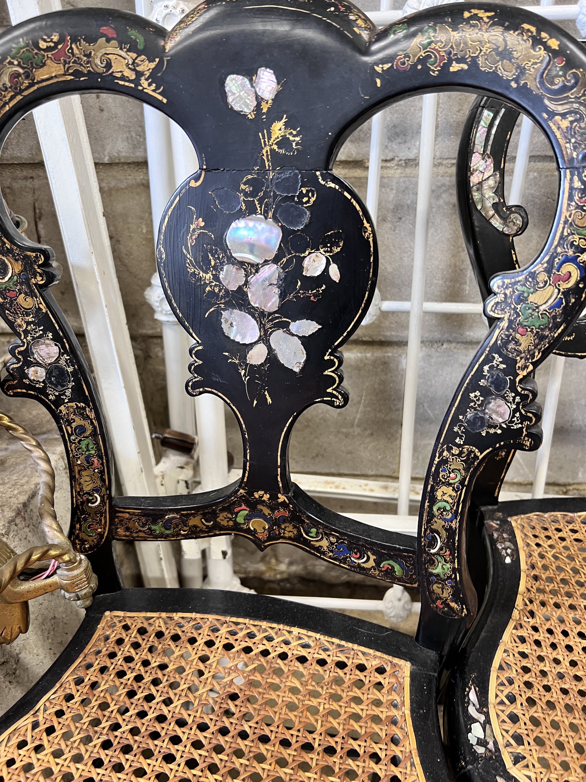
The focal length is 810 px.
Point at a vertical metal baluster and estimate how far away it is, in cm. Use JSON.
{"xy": [416, 298], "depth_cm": 81.7}
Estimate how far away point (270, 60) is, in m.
0.517
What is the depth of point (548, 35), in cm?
49.0
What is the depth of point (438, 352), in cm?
93.6
